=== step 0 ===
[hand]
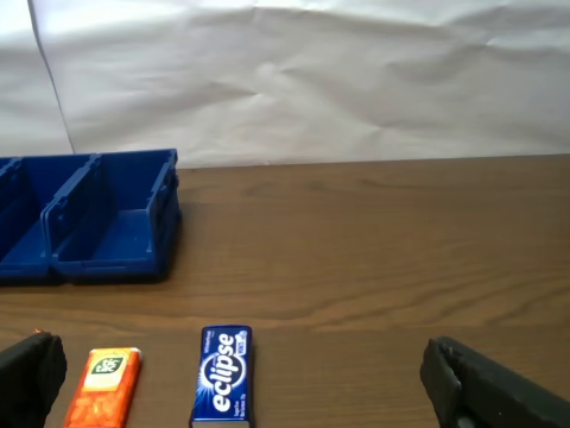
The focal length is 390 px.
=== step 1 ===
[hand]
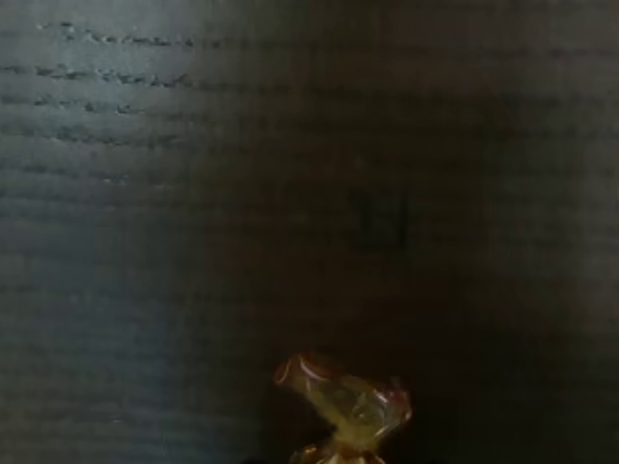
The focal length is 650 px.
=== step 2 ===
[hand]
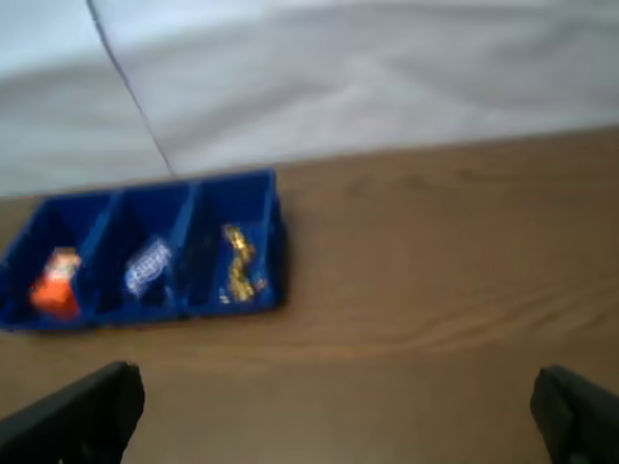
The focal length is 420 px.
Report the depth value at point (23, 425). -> 2.8 in
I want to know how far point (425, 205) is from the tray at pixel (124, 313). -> 14.9 in
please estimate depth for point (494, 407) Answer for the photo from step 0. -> 2.8 in
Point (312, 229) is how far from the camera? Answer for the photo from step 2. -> 21.6 in
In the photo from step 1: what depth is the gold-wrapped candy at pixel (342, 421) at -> 3.5 in
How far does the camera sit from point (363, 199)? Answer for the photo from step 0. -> 20.6 in
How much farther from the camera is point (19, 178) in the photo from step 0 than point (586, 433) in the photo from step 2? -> 14.0 in
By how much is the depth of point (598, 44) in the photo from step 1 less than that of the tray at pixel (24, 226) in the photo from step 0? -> 14.0 in
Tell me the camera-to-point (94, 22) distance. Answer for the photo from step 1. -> 3.4 in
